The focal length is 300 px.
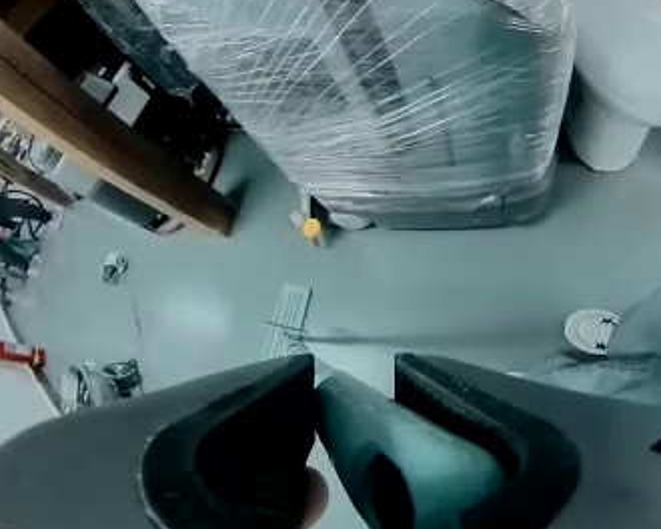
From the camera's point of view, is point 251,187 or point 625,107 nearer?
point 625,107

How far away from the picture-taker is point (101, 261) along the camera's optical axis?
6.206ft

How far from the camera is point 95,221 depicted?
6.940 ft

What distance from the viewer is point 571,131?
2.711ft

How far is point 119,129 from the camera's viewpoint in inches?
33.74

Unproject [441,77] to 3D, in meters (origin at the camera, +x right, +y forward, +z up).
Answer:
(0.180, 0.411, 0.302)

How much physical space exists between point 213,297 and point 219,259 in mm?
181

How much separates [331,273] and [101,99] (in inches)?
47.54

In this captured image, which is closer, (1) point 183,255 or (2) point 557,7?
(2) point 557,7

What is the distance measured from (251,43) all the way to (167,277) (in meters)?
1.418

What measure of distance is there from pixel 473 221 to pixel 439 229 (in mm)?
154

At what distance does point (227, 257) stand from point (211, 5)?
114.9 centimetres

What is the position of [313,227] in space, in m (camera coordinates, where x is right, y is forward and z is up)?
(-0.063, 1.101, 0.135)

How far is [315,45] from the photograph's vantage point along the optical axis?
39.1cm

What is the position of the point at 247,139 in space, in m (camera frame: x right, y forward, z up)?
(-0.479, 1.580, 0.693)

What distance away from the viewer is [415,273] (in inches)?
40.44

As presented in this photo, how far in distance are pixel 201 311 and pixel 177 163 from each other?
0.675 metres

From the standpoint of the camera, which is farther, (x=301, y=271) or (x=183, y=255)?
(x=183, y=255)

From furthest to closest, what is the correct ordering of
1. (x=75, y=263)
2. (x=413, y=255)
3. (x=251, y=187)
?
(x=75, y=263) > (x=251, y=187) > (x=413, y=255)

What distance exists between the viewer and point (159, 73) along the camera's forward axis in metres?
0.570

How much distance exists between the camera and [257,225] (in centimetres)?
137.2

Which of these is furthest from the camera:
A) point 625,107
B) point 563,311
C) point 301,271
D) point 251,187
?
point 251,187

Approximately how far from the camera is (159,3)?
34.2 cm
